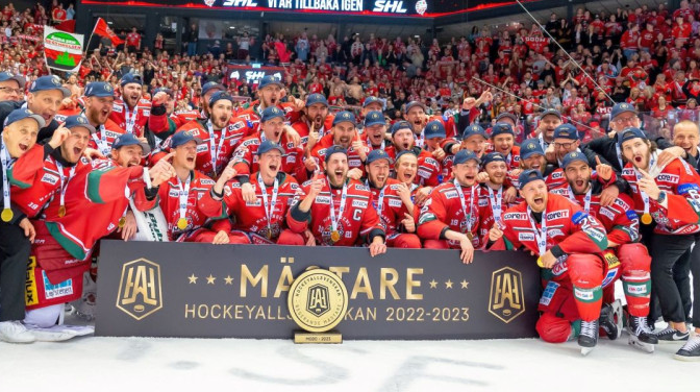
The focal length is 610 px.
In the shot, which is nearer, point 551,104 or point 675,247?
point 675,247

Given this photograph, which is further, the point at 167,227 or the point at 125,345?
the point at 167,227

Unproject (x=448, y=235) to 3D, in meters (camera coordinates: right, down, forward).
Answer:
(0.85, 0.34, 5.31)

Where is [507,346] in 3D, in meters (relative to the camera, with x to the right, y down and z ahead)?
(1.26, 1.20, 4.91)

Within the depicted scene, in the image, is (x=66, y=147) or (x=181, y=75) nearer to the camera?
(x=66, y=147)

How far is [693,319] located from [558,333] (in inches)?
40.2

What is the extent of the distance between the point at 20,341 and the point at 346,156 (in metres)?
3.02

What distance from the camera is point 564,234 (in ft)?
16.9

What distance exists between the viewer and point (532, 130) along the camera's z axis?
926 cm

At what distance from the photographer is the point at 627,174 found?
18.4ft

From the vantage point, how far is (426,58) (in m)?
24.3

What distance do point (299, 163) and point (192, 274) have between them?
2.36m

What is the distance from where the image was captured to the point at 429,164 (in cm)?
682

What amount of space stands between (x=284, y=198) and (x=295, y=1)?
769 inches

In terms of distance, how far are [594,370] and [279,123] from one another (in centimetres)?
355

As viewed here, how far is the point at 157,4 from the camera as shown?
77.3 ft

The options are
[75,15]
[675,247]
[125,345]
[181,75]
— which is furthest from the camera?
[75,15]

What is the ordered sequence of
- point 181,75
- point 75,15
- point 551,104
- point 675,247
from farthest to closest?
point 75,15, point 181,75, point 551,104, point 675,247

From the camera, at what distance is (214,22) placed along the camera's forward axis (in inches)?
983

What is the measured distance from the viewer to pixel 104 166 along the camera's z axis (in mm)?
4731

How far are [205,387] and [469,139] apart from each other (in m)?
4.06

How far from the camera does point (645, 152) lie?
5019mm

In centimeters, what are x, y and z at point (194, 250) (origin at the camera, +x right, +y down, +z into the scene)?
(-120, 42, 464)
